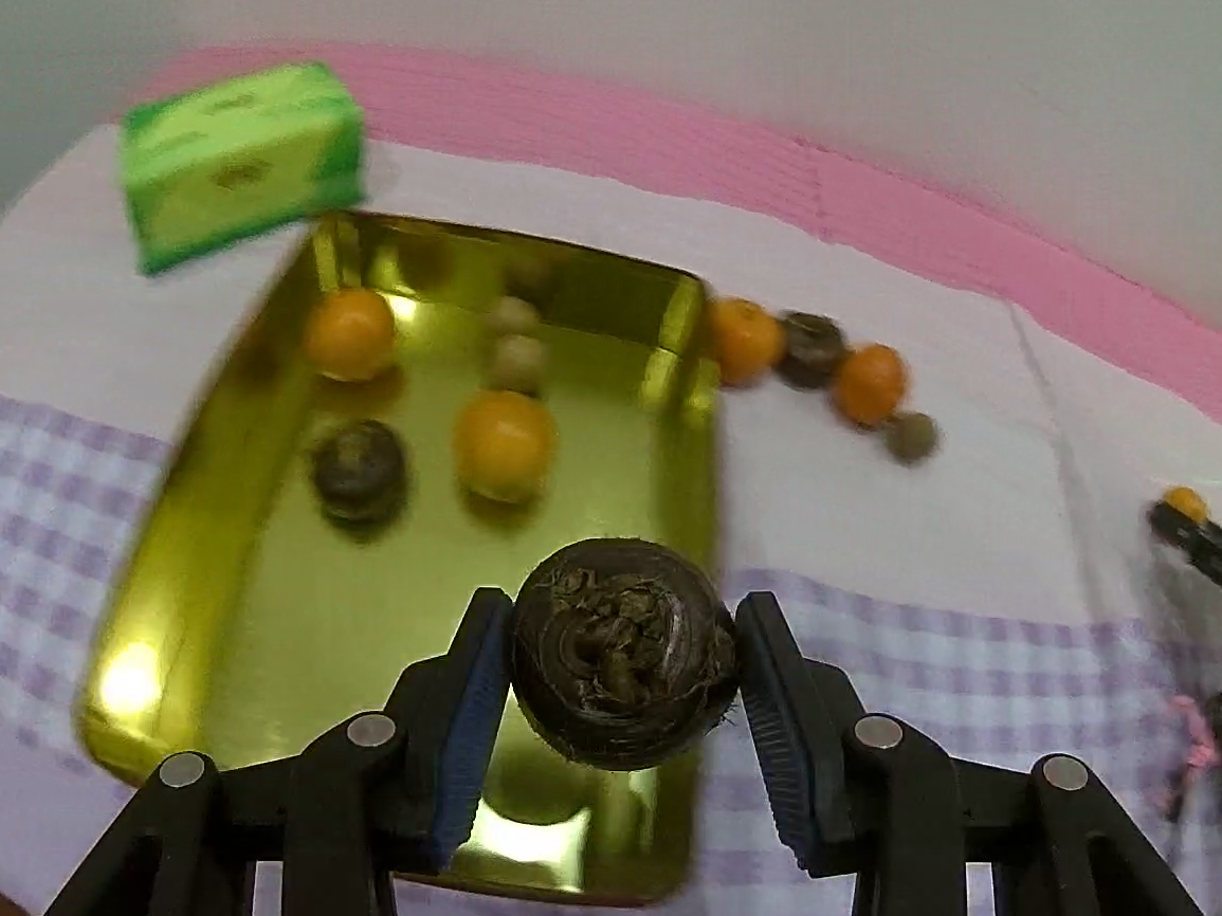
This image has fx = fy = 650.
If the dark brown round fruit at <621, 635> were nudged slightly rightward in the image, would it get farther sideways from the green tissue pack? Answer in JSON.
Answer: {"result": "yes"}
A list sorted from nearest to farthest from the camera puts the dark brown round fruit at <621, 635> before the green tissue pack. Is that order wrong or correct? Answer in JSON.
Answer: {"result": "correct"}
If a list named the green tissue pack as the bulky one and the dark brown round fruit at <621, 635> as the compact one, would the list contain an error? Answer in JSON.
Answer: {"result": "no"}
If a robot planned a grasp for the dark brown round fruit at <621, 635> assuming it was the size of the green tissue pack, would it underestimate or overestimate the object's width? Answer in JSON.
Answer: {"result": "overestimate"}
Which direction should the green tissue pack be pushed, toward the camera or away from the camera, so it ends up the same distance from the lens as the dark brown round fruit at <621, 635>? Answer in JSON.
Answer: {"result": "toward the camera"}
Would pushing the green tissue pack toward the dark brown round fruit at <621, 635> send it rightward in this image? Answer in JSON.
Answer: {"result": "yes"}
